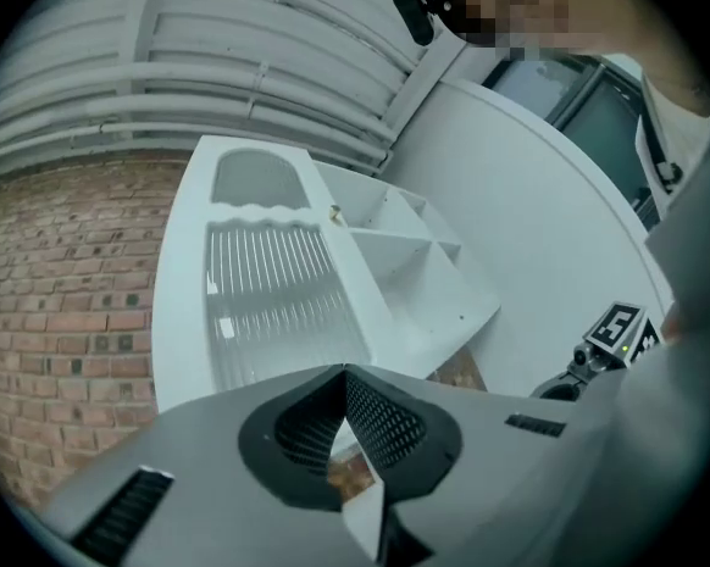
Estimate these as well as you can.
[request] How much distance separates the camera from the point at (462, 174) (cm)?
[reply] About 95.3 cm
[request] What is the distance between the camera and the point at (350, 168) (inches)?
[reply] About 52.4 in
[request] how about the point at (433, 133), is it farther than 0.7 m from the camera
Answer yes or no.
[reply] Yes
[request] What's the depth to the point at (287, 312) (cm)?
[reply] About 21.9 cm
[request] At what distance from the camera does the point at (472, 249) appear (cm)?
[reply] About 86.6 cm
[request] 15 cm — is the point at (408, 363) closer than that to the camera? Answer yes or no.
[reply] No
